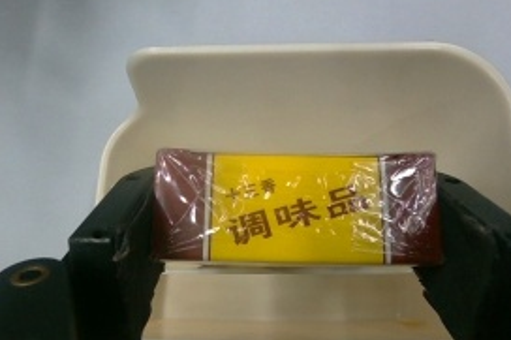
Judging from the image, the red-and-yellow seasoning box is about 2 in long.
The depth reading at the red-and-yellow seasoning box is 3 in.
